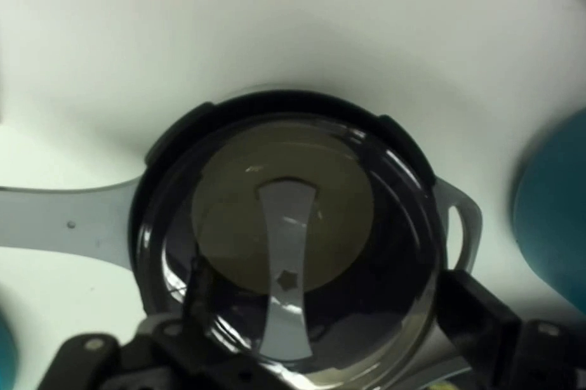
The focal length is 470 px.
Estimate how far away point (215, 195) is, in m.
0.16
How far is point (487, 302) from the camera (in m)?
0.13
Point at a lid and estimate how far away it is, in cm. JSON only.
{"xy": [291, 207], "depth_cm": 15.9}
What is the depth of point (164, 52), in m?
0.22
